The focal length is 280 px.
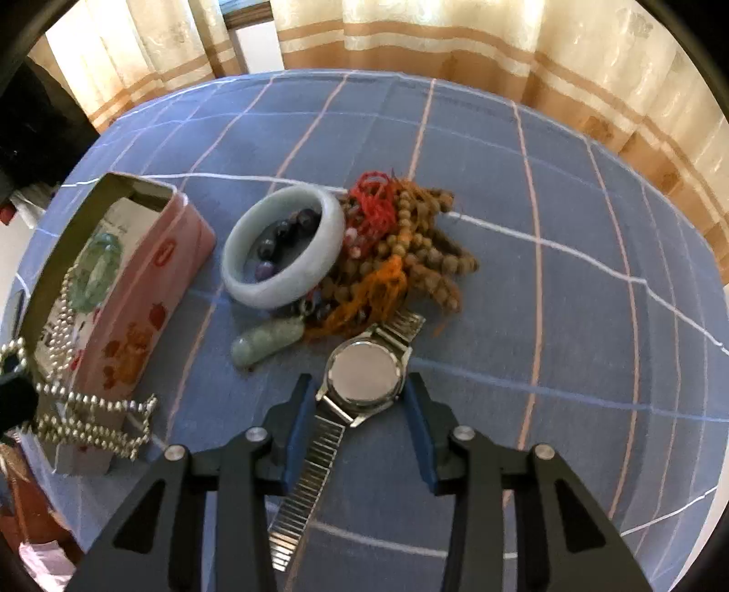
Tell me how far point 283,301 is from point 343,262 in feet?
0.10

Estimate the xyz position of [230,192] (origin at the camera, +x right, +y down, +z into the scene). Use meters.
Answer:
(-0.090, -0.084, 0.172)

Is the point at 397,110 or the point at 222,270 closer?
the point at 222,270

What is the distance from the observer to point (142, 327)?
12.5cm

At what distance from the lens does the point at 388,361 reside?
12.2 cm

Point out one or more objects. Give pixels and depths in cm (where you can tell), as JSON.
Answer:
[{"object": "pale jade bangle", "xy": [283, 248]}, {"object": "blue checked cloth", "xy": [547, 319], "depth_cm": 12.8}, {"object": "silver watch", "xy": [365, 374], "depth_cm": 12.0}, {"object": "jade pendant", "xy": [267, 342], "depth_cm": 12.7}]

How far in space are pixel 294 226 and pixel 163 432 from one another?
0.14 metres

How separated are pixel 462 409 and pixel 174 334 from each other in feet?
0.53

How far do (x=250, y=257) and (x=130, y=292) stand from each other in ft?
0.24

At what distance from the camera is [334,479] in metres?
0.11

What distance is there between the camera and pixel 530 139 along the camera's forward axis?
0.593 feet

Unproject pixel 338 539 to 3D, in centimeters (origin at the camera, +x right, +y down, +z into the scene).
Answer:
(-0.8, 10.8, 9.8)

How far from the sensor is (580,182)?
16.2 cm

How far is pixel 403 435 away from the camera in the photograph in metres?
0.12

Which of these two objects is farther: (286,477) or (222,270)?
(222,270)

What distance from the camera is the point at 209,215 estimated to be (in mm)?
167

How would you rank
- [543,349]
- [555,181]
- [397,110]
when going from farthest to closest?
[397,110], [555,181], [543,349]

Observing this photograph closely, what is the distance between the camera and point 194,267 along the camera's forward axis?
5.90 inches
